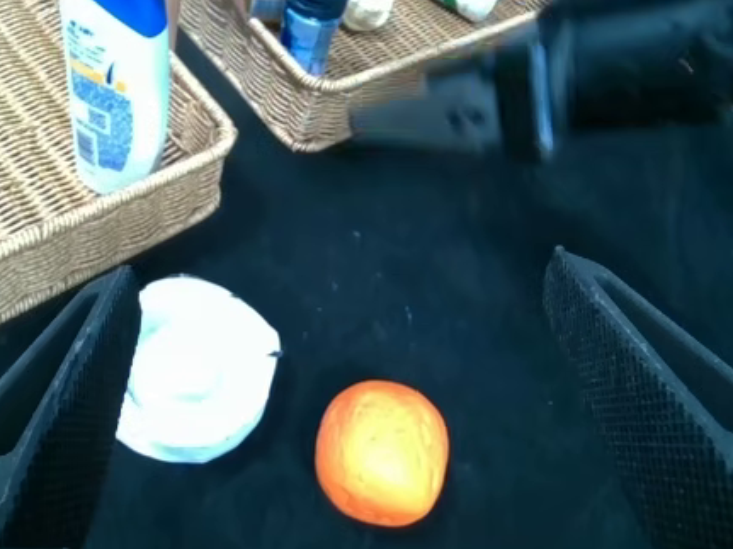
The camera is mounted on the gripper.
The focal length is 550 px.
Can the hand, opened 30 millimeters, get around the orange? Answer yes or no.
Answer: No
